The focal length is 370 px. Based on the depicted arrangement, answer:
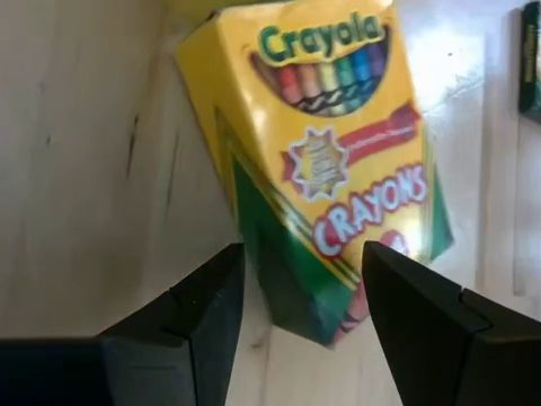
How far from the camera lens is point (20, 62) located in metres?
0.090

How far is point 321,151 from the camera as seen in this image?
0.350 feet

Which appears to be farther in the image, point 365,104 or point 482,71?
point 482,71

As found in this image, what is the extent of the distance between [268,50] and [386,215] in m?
0.064

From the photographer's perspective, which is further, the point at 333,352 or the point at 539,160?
the point at 539,160

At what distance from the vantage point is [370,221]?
116 mm

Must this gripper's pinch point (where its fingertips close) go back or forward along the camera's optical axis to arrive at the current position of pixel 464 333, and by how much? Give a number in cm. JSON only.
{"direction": "back", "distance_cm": 4.9}

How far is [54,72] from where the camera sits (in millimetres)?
94

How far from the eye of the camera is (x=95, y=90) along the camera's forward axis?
99mm

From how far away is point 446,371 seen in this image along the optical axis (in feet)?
0.215

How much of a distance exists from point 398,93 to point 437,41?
0.086m

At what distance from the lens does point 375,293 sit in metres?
0.097

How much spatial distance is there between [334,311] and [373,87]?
0.072 m

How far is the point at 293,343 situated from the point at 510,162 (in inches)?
7.22

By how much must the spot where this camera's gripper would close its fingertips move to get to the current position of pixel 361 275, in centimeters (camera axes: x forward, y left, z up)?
(0.4, -1.6, -0.4)

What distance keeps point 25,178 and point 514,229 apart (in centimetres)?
25.2

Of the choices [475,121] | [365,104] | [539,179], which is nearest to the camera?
[365,104]

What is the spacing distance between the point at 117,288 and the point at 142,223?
18 millimetres

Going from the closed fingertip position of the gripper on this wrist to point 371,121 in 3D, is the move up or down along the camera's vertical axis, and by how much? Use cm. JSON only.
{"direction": "up", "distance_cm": 4.5}

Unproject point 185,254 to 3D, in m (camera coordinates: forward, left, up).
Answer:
(0.110, 0.025, -0.015)

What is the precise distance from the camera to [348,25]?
11.4 centimetres

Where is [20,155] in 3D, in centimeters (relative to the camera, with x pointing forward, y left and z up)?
(8.9, 6.1, 1.2)

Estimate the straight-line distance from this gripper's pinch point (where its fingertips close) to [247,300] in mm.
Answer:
28

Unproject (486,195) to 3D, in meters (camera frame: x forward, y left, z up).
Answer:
(0.207, -0.124, 0.004)

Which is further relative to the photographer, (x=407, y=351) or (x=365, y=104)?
(x=365, y=104)

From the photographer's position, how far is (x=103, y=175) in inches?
3.91

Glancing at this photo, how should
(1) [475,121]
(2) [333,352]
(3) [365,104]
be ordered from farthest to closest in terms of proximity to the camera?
(1) [475,121] → (2) [333,352] → (3) [365,104]
